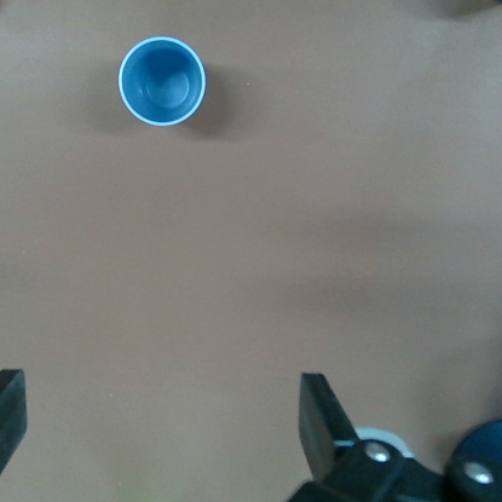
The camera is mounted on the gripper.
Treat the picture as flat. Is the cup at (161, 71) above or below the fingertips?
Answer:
Above.
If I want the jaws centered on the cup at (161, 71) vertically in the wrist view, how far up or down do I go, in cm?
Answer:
Up 17.5 cm.
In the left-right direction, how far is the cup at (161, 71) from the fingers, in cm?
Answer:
Left 2.6 cm.
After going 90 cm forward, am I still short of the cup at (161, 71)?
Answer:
Nope.
